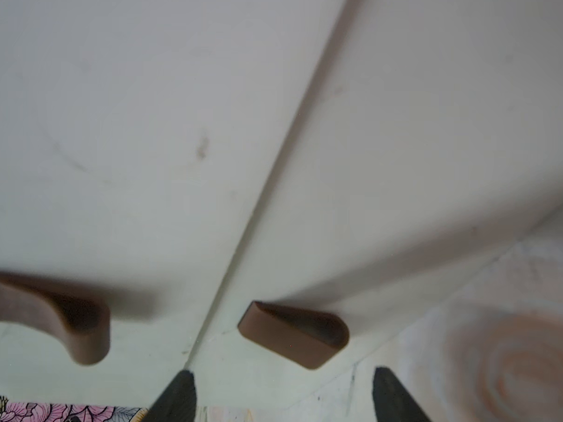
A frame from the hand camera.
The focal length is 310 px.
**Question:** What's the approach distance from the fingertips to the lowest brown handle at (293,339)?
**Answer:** around 0.5 inches

